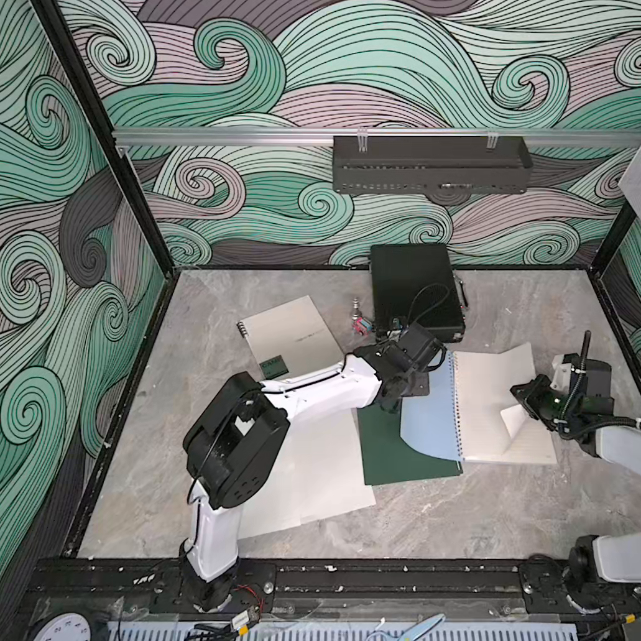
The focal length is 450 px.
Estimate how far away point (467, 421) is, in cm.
94.0
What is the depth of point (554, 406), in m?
0.80
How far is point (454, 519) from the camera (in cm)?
82.4
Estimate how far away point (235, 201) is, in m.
1.13
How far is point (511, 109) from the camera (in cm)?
94.5
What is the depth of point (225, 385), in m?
0.52
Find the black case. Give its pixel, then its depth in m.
(403, 274), 1.166 m
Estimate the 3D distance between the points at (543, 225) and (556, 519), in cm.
70.4
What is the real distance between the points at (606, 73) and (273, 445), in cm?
92.8
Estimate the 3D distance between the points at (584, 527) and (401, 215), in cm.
77.2
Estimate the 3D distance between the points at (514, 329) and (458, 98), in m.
0.55
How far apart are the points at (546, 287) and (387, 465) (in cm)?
64.8
